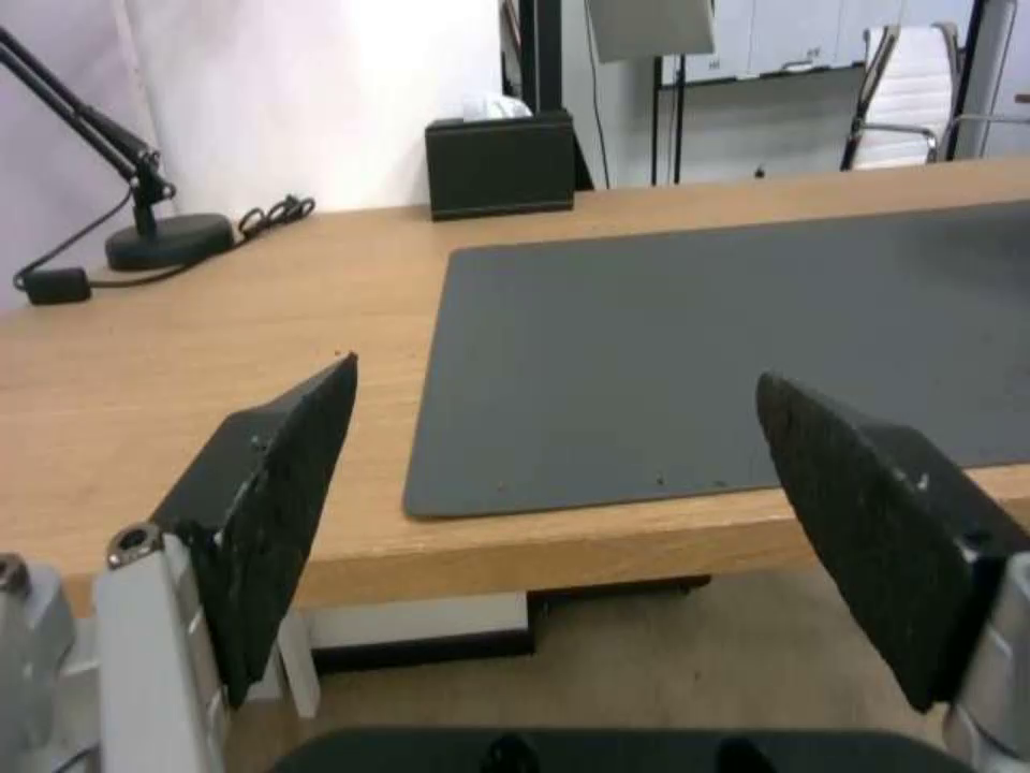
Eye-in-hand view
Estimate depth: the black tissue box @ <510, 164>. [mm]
Approx. 709 millimeters

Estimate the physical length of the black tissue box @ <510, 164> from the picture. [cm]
Approx. 20 centimeters

